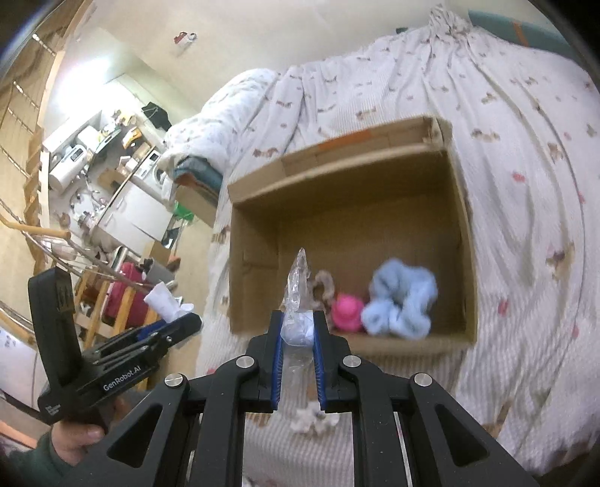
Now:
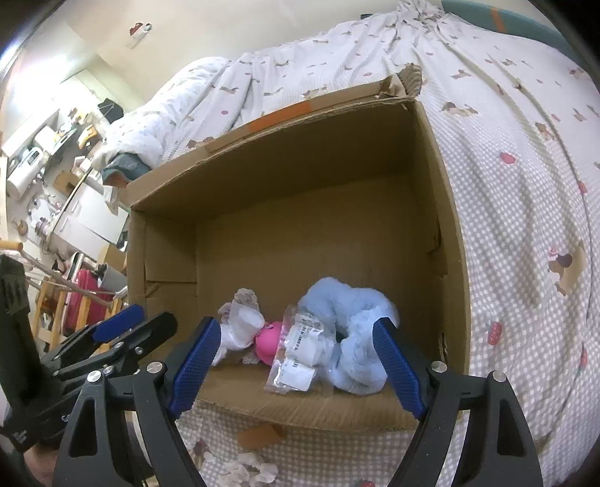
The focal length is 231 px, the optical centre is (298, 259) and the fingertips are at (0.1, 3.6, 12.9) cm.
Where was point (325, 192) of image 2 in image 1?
[384, 204]
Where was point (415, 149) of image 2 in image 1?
[447, 180]
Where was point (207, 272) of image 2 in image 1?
[287, 259]
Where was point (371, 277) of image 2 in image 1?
[421, 263]
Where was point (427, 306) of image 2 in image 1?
[456, 285]
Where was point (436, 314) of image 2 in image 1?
[461, 289]
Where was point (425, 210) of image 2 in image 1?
[453, 219]
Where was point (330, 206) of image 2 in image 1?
[388, 213]
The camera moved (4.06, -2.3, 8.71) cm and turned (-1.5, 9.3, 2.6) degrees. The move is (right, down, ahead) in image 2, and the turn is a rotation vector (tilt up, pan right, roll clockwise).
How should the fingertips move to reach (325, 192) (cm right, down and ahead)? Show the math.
Same point in image 1: (384, 204)
Lens distortion: too large to triangulate
Depth by eye ≈ 22.1 cm
Right of the camera ≈ 2.7 cm
Down from the camera ≈ -6.7 cm
Offset = (right, down, depth) − fingertips = (2.7, -6.7, 22.1) − (0.1, 3.6, 12.9) = (2.6, -10.3, 9.2) cm
Between the fingers? no
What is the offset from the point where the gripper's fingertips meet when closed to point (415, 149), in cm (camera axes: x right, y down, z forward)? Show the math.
Same point in image 1: (447, 180)
Lens distortion: too large to triangulate
Depth by eye ≈ 13.4 cm
Right of the camera ≈ 8.2 cm
Down from the camera ≈ -7.8 cm
Offset = (right, down, depth) − fingertips = (8.2, -7.8, 13.4) − (0.1, 3.6, 12.9) = (8.1, -11.4, 0.5) cm
Between the fingers? no
